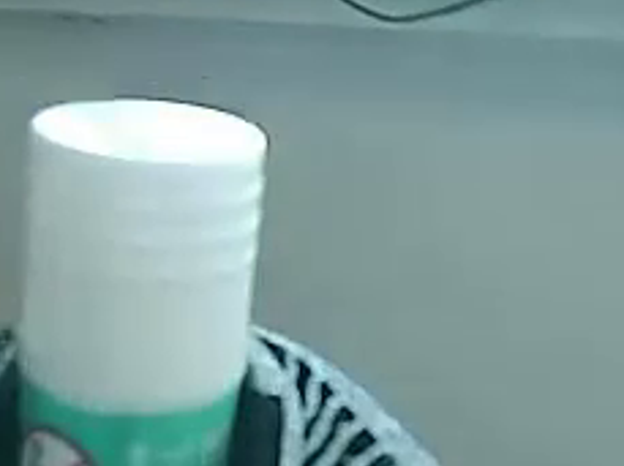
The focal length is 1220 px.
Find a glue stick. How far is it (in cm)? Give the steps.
Position in the image: (143, 205)
Opposite edges: (19, 434), (226, 447)
Size in the image = √((226 − 19)² + (447 − 434)²) = 207 px
Actual size ≈ 1.9 cm
Depth = focal length × actual size / size in the image = 1220 × 1.9 / 207 = 11.2 cm
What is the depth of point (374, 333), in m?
0.559
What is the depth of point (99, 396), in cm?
10.9
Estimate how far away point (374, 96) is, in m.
0.522
